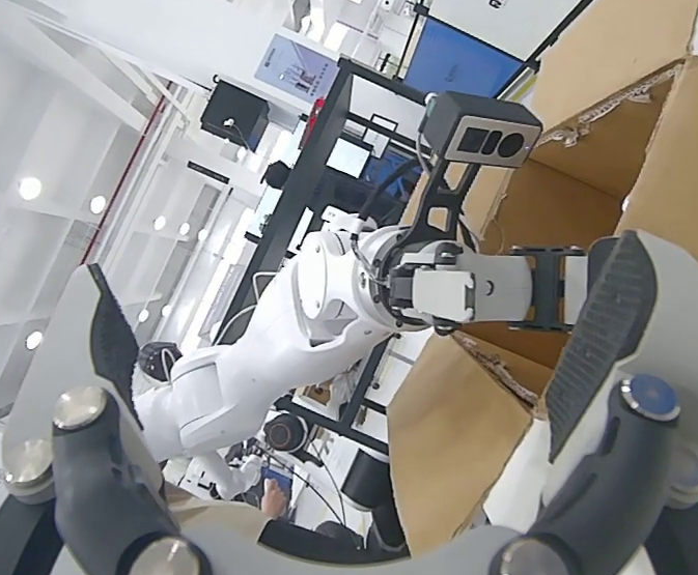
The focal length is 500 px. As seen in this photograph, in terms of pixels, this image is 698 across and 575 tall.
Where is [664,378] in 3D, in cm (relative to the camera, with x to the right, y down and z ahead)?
(4.8, 1.4, 7.4)

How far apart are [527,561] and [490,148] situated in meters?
0.27

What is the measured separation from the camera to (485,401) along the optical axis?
0.36 m

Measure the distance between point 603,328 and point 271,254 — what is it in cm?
109.6

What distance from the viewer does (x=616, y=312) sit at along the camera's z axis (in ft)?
0.28

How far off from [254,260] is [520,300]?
0.87m

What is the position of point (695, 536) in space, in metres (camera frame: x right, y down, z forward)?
(0.052, 0.038, 0.075)

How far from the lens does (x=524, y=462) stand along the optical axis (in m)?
0.62

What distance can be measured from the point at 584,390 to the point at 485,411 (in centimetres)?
28.6

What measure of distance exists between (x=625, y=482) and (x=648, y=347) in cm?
2.1

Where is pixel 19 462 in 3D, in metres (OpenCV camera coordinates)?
(-0.050, 0.027, 0.083)

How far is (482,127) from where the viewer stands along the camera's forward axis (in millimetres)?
286

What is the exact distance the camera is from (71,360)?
0.10m

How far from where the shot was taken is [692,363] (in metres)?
0.07

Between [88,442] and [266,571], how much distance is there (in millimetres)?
32

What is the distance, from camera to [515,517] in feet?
1.96

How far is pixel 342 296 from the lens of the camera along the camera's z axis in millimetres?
402

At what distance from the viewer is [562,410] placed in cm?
9.0
